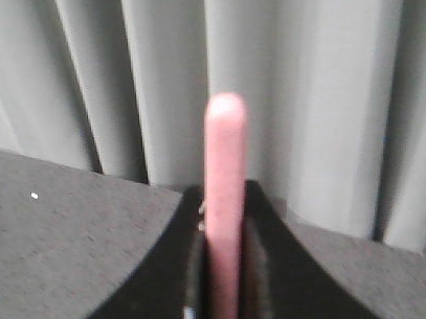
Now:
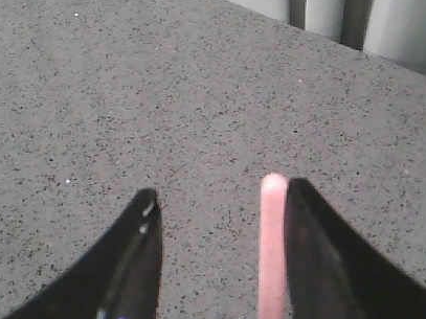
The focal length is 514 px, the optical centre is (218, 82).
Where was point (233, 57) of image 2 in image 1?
[45, 203]
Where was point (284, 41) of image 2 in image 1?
[85, 184]
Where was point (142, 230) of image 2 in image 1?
on the gripper
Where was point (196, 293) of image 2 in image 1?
out of view
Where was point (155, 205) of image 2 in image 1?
on the gripper
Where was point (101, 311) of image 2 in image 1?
on the gripper
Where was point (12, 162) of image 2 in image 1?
out of view
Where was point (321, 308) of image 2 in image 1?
on the gripper
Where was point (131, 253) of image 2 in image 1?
on the gripper
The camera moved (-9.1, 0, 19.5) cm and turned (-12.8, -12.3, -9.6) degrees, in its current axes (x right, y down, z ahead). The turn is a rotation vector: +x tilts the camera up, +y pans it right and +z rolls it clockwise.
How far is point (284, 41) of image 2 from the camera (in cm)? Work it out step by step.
Match in image 1: (85, 184)
Lens distortion: small
Corrected for the turn = (85, 184) rotated by (12.8, 12.3, 9.6) degrees = (194, 53)
Parallax in x = 194 - 284 = -90 px
Pixels from centre = 194 - 218 = -24 px
Depth = (focal length * move right - pixels from centre * move ahead) / parallax = (514 * (-9.1) - (-24) * 19.5) / (-90) = (-4677.4 - (-468)) / (-90) = -4209.4 / (-90) = 46.8 cm
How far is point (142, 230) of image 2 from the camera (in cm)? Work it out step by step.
Match in image 1: it moves with the camera, so can't triangulate
Depth ≈ 9.1 cm
